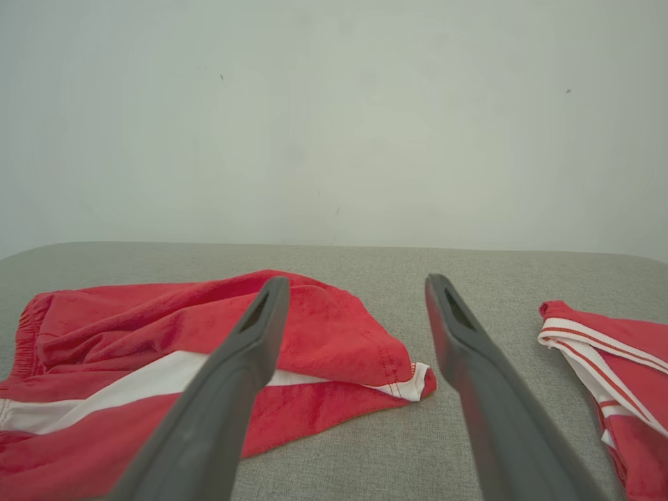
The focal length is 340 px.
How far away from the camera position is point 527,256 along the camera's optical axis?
423 mm

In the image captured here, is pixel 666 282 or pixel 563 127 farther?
pixel 563 127

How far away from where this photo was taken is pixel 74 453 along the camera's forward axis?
0.20 meters

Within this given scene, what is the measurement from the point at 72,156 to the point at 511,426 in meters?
0.94

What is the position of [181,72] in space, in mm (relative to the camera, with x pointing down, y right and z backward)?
(-311, -264, -641)

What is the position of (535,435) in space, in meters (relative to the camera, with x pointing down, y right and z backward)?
(0.033, 0.036, -0.054)

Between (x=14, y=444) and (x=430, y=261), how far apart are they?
1.307 ft

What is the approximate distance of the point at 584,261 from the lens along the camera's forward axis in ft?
1.32

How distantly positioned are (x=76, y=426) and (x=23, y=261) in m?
0.47

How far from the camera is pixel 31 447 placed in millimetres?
214

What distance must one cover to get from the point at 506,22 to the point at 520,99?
10.8 cm

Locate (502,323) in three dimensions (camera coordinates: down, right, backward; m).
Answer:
(0.066, 0.153, -0.292)

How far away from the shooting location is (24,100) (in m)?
0.74

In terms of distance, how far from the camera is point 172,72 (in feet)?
2.12

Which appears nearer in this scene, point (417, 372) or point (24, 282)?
point (417, 372)

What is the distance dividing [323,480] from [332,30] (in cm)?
60.3

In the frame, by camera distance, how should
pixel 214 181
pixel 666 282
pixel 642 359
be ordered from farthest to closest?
pixel 214 181 → pixel 666 282 → pixel 642 359

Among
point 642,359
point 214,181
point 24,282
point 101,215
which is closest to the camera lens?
point 642,359

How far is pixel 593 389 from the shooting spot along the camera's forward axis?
0.20 metres

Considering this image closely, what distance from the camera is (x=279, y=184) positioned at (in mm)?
677

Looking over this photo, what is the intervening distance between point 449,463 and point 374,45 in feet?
1.89

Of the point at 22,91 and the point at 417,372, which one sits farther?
the point at 22,91

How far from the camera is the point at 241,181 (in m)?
0.69
